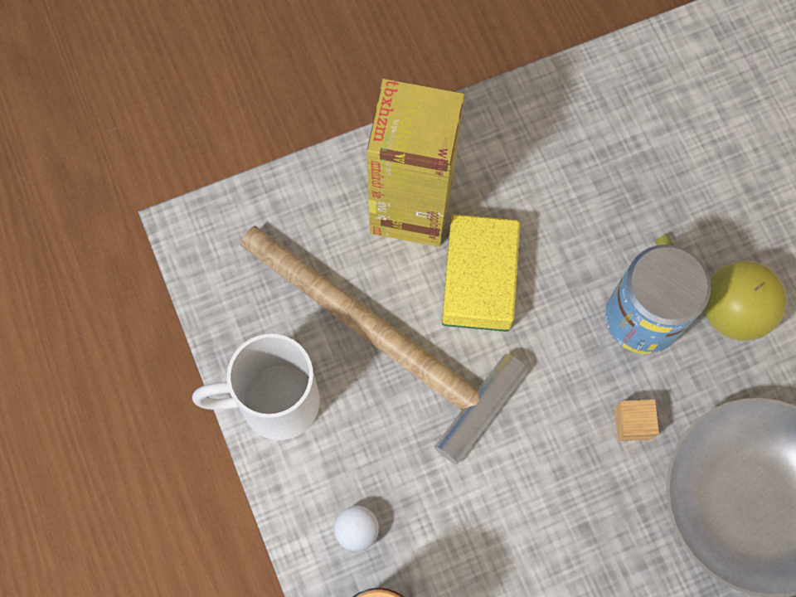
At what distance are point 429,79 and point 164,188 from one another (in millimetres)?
490

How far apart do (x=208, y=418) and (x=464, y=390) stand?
85.6cm

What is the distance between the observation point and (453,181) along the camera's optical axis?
1.158m

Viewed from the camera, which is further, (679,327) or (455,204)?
(455,204)

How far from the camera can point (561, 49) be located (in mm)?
2036

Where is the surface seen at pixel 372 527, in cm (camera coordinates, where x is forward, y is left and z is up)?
(102.5, 2.2, -20.2)

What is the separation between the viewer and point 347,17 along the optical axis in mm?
2051

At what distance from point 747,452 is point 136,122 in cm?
127.1

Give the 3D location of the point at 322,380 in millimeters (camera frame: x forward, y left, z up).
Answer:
(1098, 71, -77)

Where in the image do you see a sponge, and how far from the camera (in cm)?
(481, 273), 108.9 cm

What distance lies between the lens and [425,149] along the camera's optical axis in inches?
37.53

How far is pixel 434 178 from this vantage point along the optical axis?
980 millimetres

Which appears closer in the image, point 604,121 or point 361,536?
point 361,536

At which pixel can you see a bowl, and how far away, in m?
(739, 495), 1.066 m

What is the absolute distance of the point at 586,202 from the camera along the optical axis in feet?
3.783

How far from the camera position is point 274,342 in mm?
1015

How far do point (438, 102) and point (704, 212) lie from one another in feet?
1.102

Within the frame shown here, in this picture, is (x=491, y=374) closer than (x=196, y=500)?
Yes

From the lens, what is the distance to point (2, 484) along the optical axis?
1806mm
